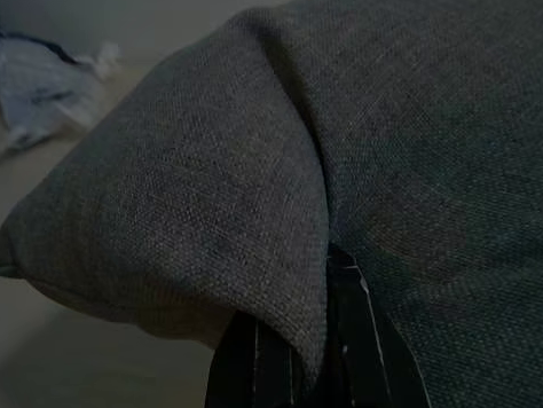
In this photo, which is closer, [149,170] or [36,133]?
[149,170]

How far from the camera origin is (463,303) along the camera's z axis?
0.087 m

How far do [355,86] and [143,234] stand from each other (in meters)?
0.060

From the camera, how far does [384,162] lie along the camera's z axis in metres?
0.105

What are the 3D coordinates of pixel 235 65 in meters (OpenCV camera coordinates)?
(-0.009, -0.033, 0.112)

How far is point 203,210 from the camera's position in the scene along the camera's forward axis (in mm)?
80

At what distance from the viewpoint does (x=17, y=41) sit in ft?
2.579

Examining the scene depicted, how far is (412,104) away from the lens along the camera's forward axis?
4.26 inches

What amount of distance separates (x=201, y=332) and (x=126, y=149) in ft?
0.136

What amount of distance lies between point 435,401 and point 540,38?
0.297 feet

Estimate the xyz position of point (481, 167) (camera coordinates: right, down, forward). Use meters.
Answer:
(0.045, -0.008, 0.101)

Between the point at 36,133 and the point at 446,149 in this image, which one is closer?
the point at 446,149

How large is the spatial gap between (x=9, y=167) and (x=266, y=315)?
68.0cm

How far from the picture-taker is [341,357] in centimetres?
6.8

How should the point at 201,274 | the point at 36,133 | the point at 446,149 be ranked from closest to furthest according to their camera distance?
the point at 201,274 → the point at 446,149 → the point at 36,133

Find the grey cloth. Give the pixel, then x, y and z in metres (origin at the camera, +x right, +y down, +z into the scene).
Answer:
[276, 224], at (0.001, 0.003, 0.079)

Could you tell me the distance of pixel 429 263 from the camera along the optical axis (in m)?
0.094

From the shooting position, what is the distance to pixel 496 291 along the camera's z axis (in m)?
0.087
